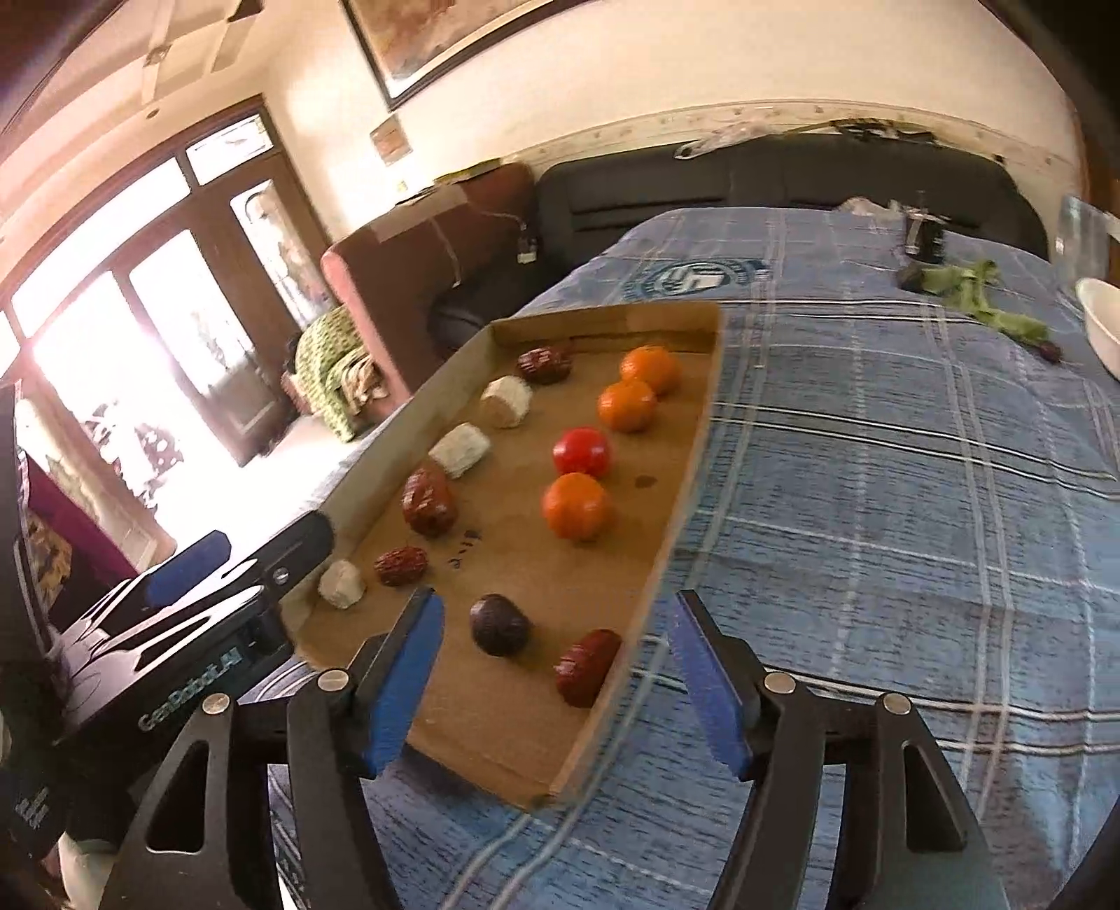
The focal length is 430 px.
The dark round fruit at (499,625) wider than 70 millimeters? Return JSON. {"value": false}
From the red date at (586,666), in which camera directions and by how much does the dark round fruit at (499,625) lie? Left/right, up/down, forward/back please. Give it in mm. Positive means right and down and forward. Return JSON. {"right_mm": -34, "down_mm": -9, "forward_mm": 21}
